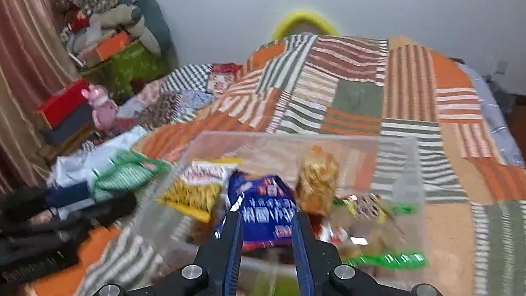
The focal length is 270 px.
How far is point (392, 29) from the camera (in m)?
1.25
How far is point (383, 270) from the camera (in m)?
0.15
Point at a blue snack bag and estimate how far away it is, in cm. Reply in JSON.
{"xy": [266, 204], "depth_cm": 22.7}
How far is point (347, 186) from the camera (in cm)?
30.9
